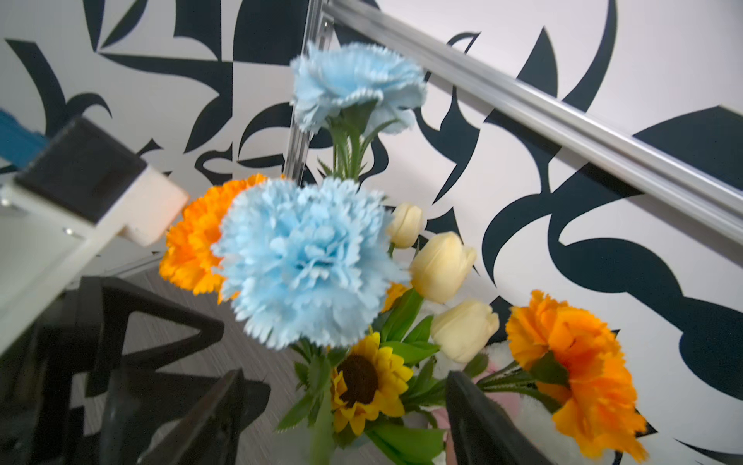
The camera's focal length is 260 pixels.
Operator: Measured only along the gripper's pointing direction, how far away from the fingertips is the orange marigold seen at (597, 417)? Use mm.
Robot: 10 millimeters
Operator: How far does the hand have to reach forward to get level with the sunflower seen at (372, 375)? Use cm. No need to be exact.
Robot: 6 centimeters
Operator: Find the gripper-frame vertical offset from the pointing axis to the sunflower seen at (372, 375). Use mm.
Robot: Down: 82 millimeters
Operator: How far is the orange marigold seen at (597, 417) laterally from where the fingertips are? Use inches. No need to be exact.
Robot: Right: 4 inches
